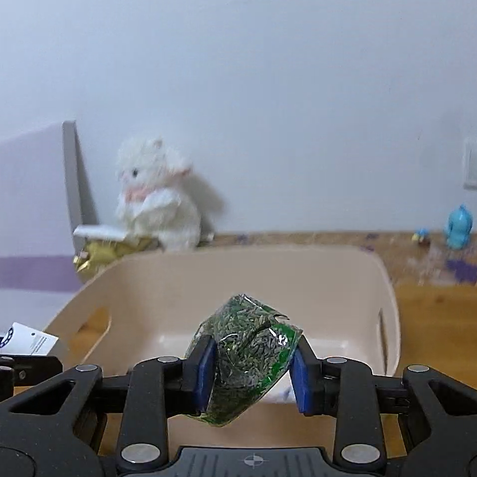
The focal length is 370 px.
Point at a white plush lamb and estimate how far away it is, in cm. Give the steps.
Pixel: (154, 207)
Endpoints: (158, 138), (158, 241)
Size in the image = 241 − 138 = 103 px
True size ≈ 18.4 cm
Depth = focal length × true size / size in the image = 370 × 18.4 / 103 = 66.1 cm
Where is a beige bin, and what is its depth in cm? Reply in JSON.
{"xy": [337, 292], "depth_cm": 38.3}
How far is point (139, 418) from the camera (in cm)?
6.8
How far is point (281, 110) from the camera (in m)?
0.62
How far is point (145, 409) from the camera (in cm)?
7.1
